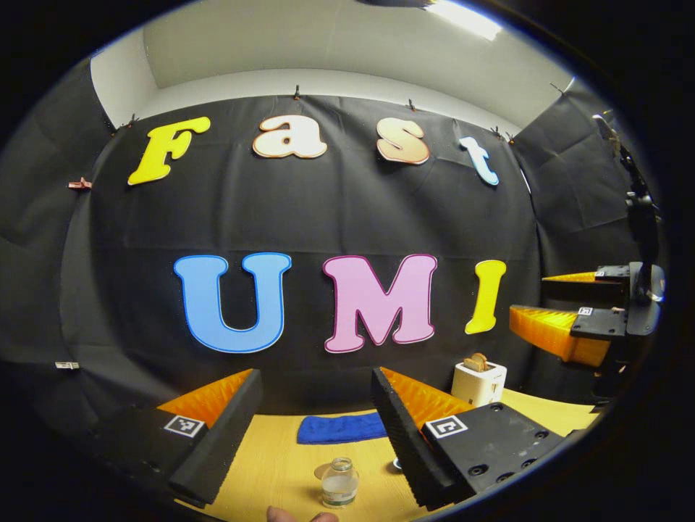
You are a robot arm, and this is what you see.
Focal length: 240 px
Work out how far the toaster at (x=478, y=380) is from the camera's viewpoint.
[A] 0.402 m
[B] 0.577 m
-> B
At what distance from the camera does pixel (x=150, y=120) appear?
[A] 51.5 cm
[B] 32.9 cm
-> A
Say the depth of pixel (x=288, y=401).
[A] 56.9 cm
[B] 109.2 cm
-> A
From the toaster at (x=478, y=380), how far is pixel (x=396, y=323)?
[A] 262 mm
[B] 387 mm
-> B
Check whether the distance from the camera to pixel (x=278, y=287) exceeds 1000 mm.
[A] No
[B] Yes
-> A
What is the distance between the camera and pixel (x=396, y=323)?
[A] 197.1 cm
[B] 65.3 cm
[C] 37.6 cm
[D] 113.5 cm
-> B
